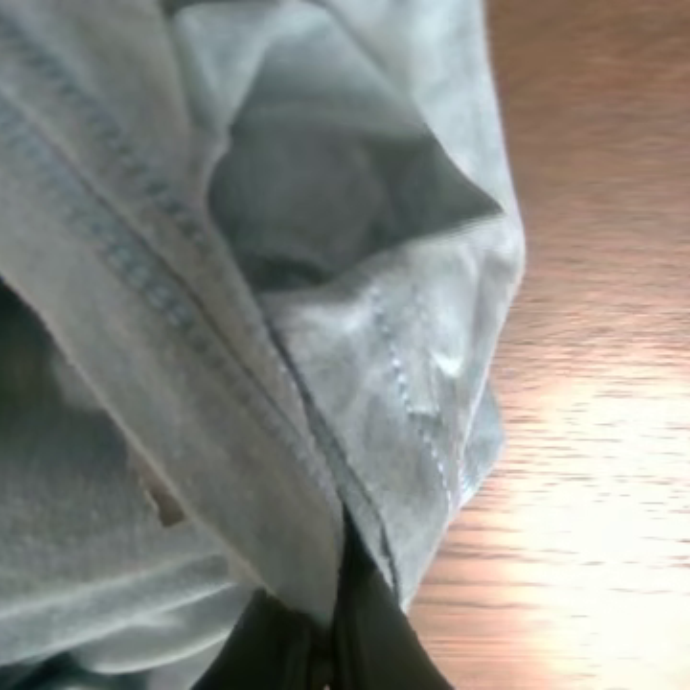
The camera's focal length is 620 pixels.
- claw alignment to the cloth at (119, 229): 3.2 centimeters left, then 4.6 centimeters up
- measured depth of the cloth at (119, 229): 10.0 centimeters
